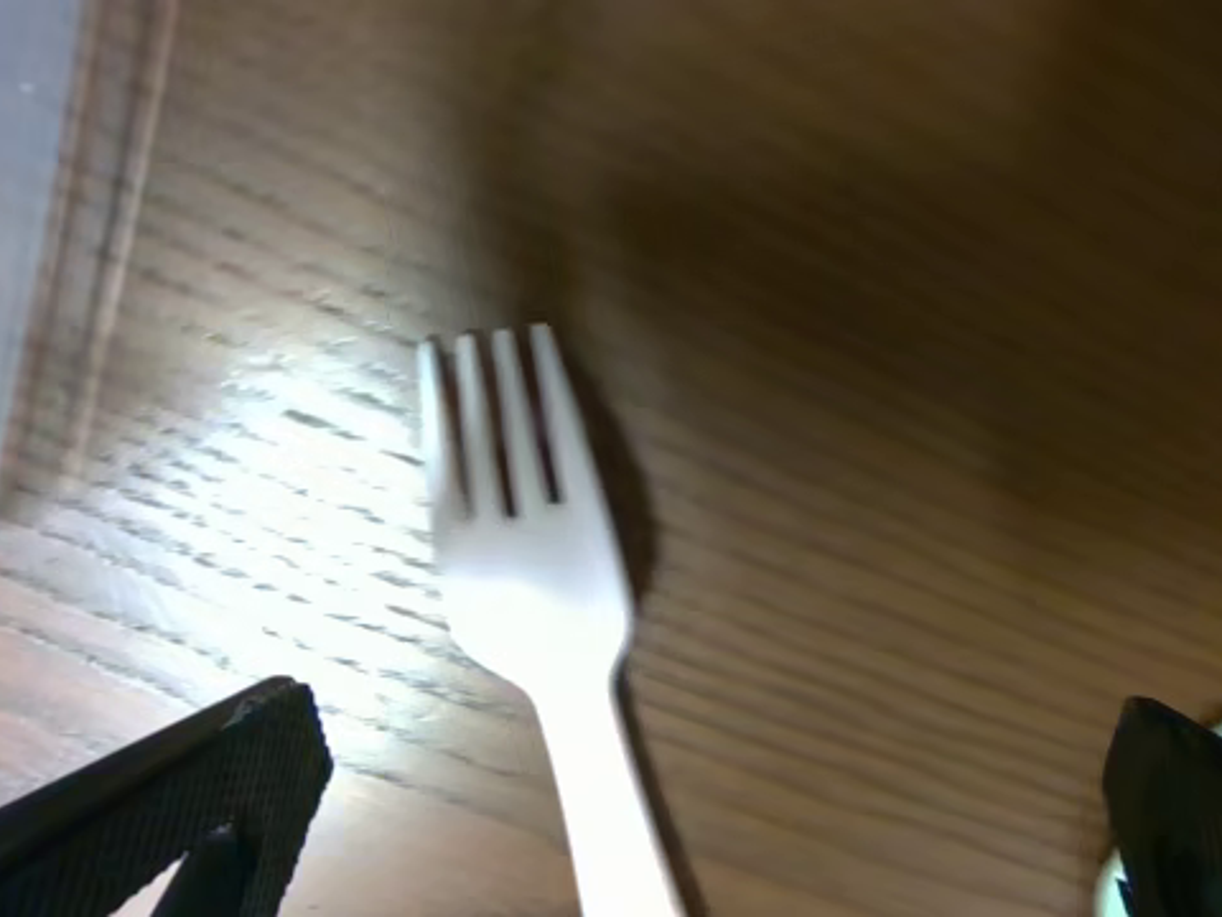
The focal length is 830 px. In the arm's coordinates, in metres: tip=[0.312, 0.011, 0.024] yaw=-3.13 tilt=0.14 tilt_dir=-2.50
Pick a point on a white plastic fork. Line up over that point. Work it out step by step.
White plastic fork: at (538, 594)
Spot straight below the gripper: (676, 595)
Offset right in the picture ~ -0.021 m
Offset up in the picture ~ 0.005 m
Picture right, in the arm's axes = (cos(yaw), sin(yaw)) = (cos(-3.13), sin(-3.13)) = (-1.000, -0.012)
Picture up, in the arm's axes = (-sin(yaw), cos(yaw)) = (0.012, -1.000)
Move = offset right * picture right + offset up * picture up = -0.021 * (-1.000, -0.012) + 0.005 * (0.012, -1.000) = (0.021, -0.005) m
New position = tip + move = (0.312, 0.011) + (0.021, -0.005) = (0.333, 0.006) m
Length of the move = sqrt(0.021**2 + (-0.005)**2) = 0.022 m
Lined up already (within 0.02 m)? 0.022 >= 0.02, so no
